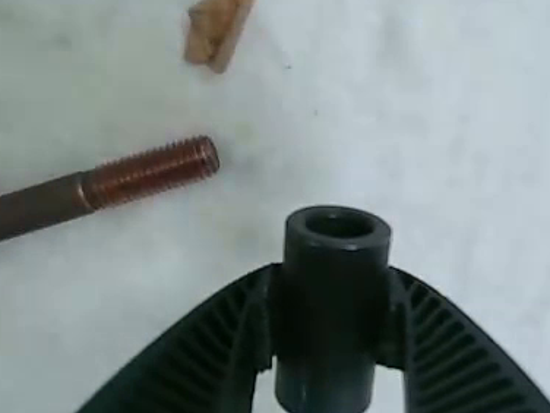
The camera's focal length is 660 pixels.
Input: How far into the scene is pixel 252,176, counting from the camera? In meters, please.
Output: 0.149
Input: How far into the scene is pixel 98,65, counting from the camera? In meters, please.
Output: 0.145
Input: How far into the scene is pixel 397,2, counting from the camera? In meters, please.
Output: 0.133
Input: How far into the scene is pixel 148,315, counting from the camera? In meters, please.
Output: 0.164
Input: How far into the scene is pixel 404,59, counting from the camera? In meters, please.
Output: 0.137
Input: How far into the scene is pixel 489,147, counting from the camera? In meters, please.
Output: 0.141
